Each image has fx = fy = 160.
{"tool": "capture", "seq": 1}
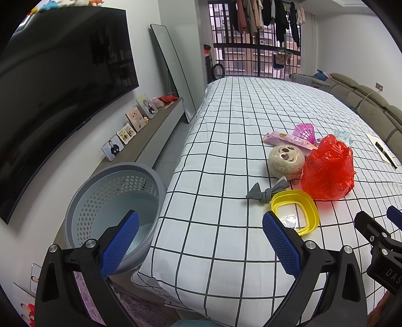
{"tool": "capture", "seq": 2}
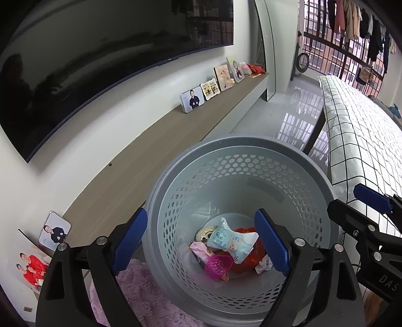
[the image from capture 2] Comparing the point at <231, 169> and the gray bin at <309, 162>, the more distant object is the point at <231, 169>.
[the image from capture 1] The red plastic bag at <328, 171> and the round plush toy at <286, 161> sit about 7.0cm from each other.
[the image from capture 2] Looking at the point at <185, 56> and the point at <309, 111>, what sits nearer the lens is the point at <185, 56>.
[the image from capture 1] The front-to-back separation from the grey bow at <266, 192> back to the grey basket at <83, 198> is 10.2cm.
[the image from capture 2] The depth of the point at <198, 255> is 30.7cm.
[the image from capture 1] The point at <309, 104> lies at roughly 50.5cm from the camera.
